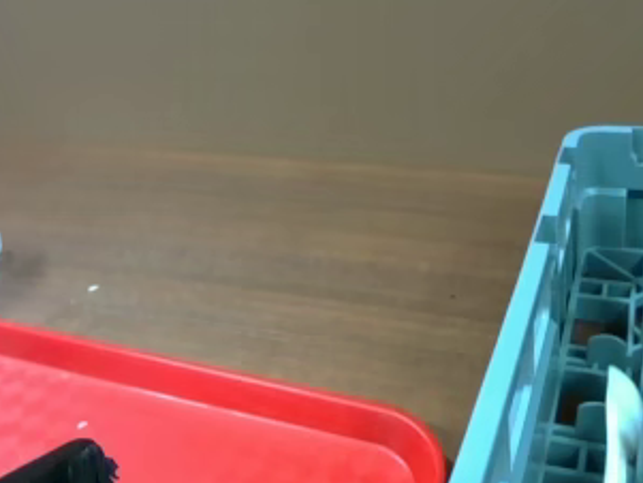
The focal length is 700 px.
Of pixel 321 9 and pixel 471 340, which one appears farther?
pixel 321 9

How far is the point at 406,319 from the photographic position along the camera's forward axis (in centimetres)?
44.4

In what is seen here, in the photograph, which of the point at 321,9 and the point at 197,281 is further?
the point at 321,9

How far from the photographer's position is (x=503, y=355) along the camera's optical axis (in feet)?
0.793

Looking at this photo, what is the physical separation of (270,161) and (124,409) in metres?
0.358

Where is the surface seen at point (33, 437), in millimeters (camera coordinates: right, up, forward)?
(-146, -101, 392)

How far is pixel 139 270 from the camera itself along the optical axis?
0.547 meters

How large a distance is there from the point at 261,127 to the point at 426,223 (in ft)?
0.766

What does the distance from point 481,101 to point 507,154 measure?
0.179 feet

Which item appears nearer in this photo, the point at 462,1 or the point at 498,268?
the point at 498,268

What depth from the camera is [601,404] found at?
30.0 cm

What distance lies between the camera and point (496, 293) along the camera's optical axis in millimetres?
456

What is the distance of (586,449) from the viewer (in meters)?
0.297

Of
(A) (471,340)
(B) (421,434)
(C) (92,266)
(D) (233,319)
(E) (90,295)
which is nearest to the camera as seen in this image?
(B) (421,434)

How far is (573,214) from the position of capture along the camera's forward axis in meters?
0.395

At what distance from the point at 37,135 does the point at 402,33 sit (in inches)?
18.34

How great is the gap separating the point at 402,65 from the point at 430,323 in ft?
0.908

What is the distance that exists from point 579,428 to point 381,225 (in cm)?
28.2

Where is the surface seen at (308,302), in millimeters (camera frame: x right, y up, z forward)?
(-6, -41, 477)

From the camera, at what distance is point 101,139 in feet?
2.659

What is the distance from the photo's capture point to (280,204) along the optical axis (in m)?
0.621

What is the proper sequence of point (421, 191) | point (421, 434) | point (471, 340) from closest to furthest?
point (421, 434)
point (471, 340)
point (421, 191)

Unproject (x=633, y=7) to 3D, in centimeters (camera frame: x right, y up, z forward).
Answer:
(24.5, 18.5, 50.8)
